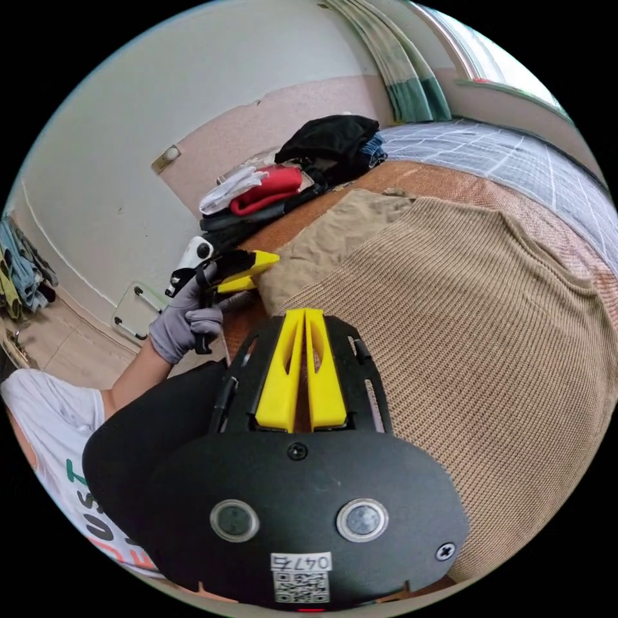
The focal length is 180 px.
1. Estimate depth: the spot at (171, 194).
38.6 inches.
2. How much distance lies between the spot at (171, 194) and the spot at (204, 321), point to point?
59.4 inches.
3. How far back from the lens is the spot at (204, 321)?
10.9 inches.
4. Tell me the distance from the viewpoint to the spot at (383, 353).
7.6 inches.
